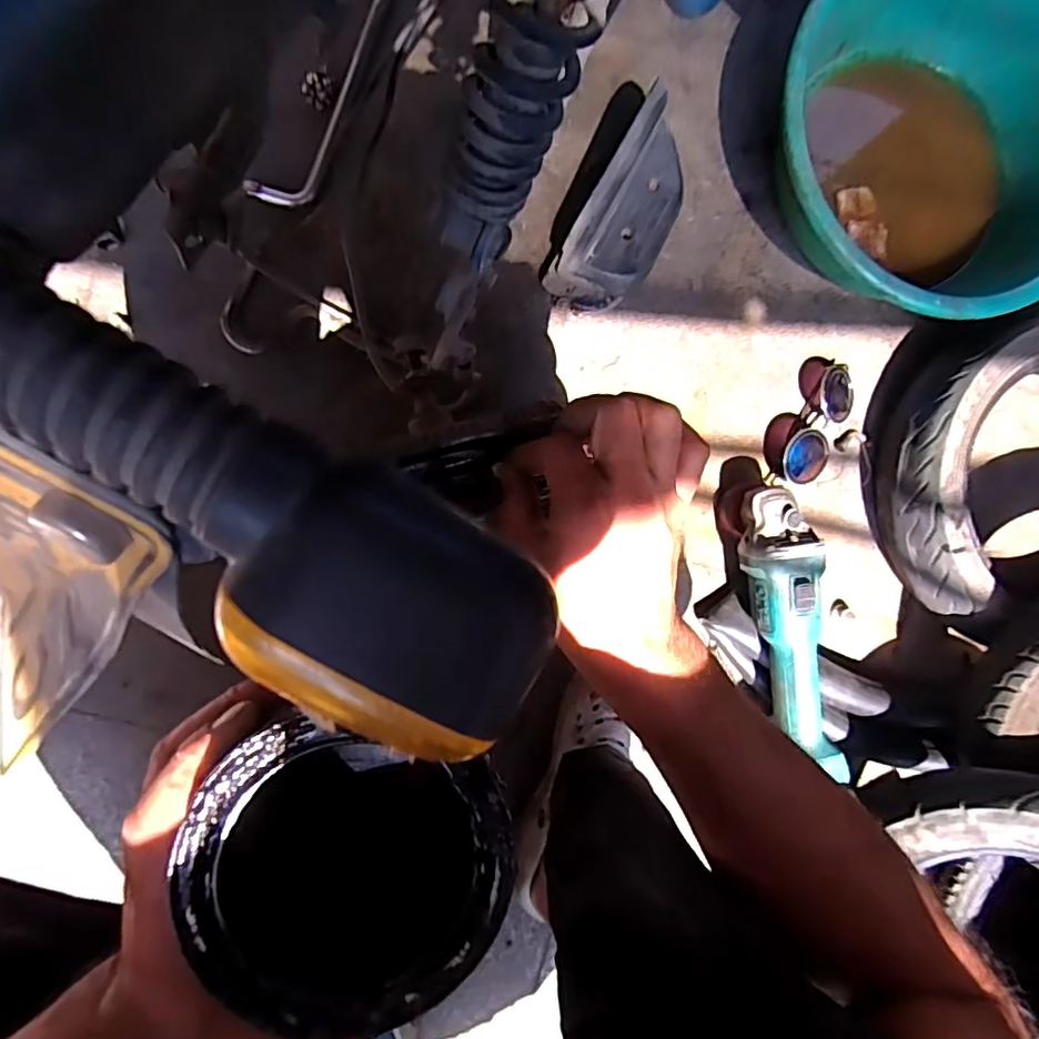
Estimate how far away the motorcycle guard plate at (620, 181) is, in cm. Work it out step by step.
Opposite edges: (660, 80), (557, 301)
True size: about 23.7 cm
Apparent size = sqrt((660 - 557)^2 + (301 - 80)^2) = 244 px
Focal length: about 620 px
Distance from the camera = focal length * true size / apparent size = 620 * 23.7 / 244 = 60.2 cm
